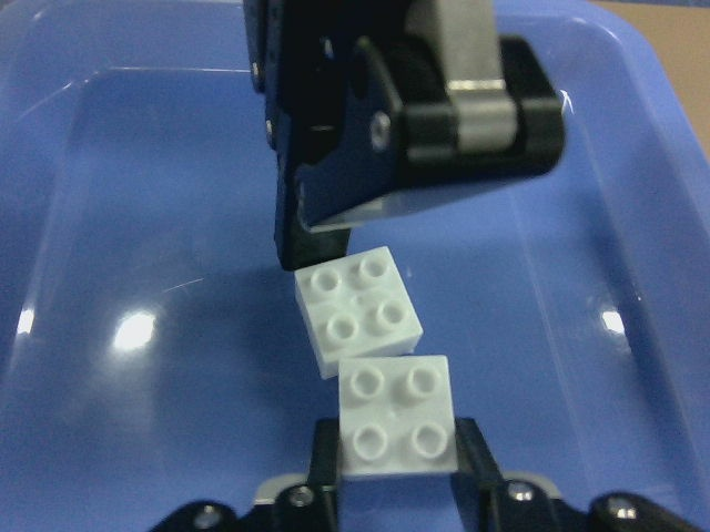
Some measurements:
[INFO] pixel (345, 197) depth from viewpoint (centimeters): 9.0
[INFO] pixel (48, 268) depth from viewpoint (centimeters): 17.6
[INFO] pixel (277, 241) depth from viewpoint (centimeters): 16.5
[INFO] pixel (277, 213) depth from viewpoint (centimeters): 15.3
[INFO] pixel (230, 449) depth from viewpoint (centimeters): 15.3
